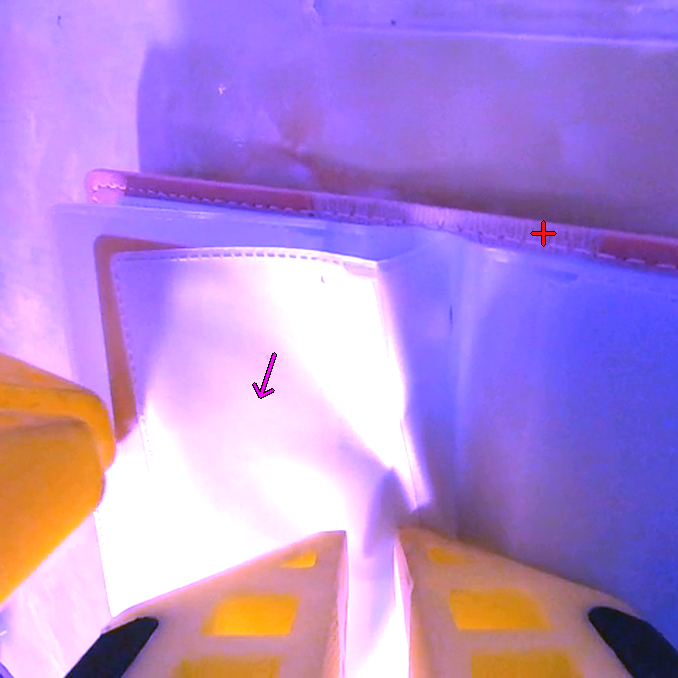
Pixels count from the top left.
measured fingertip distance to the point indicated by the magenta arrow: 3.3 centimeters
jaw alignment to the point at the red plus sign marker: right: 2.1 centimeters, up: 5.5 centimeters
